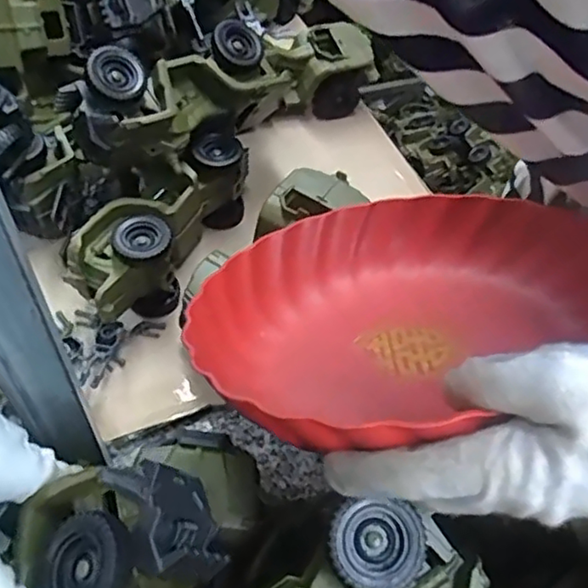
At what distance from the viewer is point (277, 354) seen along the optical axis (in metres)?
0.391

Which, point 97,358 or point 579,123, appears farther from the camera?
point 97,358

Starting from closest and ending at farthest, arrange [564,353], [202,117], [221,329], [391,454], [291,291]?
[564,353], [391,454], [221,329], [291,291], [202,117]

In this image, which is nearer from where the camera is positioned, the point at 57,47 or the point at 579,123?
the point at 579,123

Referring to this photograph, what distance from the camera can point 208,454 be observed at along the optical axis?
375 mm

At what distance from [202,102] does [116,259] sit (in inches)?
6.09

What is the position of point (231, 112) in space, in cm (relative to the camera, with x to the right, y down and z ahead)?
(-5.3, -15.3, 52.5)

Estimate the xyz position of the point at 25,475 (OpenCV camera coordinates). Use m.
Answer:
(-0.121, 0.082, 0.279)

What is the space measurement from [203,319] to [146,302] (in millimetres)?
155

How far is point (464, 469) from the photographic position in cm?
23.8

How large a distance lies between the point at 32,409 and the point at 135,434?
0.521 feet

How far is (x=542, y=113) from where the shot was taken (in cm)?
27.5

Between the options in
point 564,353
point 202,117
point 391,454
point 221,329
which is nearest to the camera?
point 564,353

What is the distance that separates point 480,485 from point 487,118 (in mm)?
177

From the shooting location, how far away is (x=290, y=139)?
2.210 ft

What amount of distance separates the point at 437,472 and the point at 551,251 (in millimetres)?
216

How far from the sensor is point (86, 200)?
1.693ft

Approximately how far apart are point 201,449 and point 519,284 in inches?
8.95

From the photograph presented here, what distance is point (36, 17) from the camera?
53.3cm

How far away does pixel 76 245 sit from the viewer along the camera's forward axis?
461mm

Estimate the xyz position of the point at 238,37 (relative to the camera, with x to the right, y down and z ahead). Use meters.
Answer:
(-0.046, -0.213, 0.518)

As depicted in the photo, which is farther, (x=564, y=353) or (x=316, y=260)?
(x=316, y=260)

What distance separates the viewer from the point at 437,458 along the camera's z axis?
0.244m
